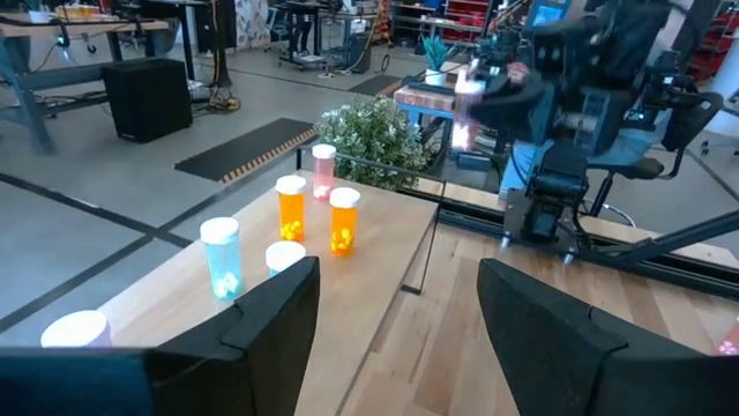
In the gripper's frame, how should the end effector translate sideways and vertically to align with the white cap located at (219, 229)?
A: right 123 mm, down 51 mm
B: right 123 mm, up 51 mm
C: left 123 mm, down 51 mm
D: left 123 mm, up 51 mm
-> C
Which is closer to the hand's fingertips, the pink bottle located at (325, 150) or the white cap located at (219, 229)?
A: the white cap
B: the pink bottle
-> A
